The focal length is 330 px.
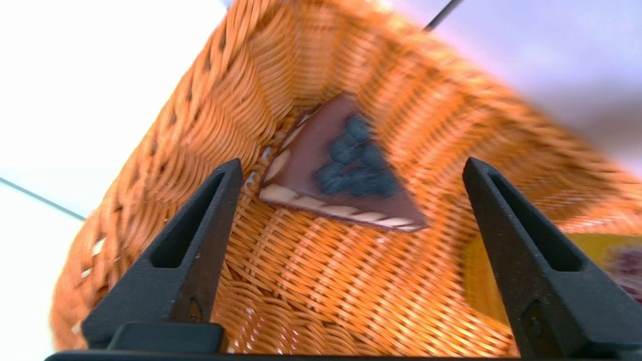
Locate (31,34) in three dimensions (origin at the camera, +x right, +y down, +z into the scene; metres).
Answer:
(-0.182, -0.093, 0.202)

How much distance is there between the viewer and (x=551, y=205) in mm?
212

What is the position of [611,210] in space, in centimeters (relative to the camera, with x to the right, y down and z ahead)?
(17.7, 1.7, 19.8)

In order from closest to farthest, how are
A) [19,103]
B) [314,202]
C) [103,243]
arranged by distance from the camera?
1. [103,243]
2. [314,202]
3. [19,103]

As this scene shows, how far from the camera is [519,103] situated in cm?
17.5

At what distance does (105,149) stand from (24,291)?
0.092m

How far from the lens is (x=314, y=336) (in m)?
0.203

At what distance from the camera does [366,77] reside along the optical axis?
188mm

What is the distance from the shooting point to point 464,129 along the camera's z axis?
193 millimetres

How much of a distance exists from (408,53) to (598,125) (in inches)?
4.19

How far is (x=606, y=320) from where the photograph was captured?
0.064 meters

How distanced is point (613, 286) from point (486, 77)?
0.424 feet

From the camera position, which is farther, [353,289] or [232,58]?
[353,289]

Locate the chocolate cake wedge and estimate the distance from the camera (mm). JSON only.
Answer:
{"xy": [346, 200], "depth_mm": 176}

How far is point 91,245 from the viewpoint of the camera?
0.394 ft

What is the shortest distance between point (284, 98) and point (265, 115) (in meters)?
0.017

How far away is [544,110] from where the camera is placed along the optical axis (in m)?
0.175

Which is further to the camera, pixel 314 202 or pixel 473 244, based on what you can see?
pixel 473 244
